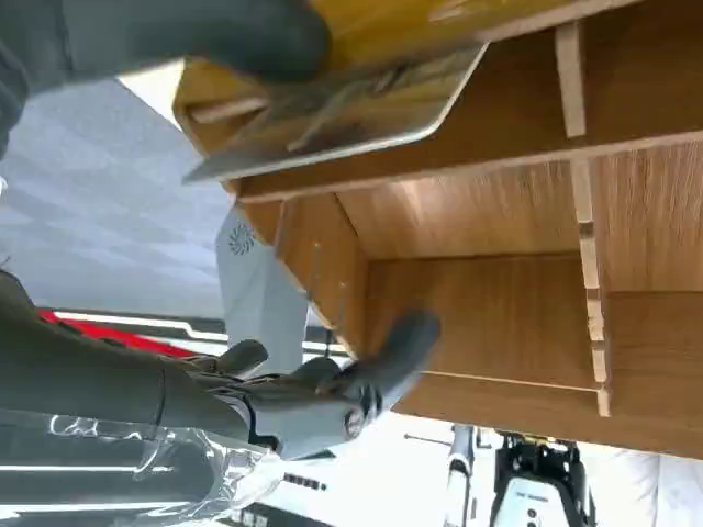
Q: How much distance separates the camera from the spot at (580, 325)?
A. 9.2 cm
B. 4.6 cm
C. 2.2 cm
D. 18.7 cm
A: D. 18.7 cm
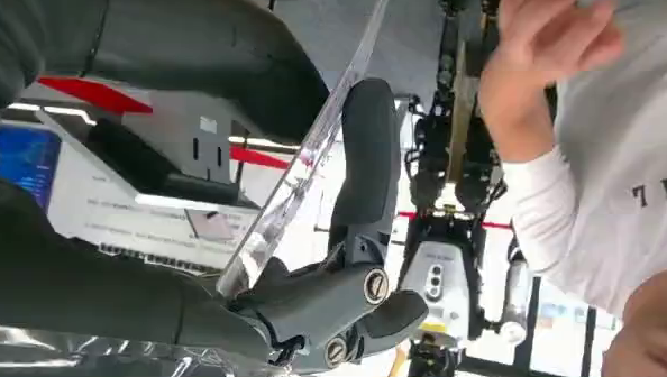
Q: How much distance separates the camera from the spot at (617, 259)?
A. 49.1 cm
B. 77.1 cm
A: B. 77.1 cm
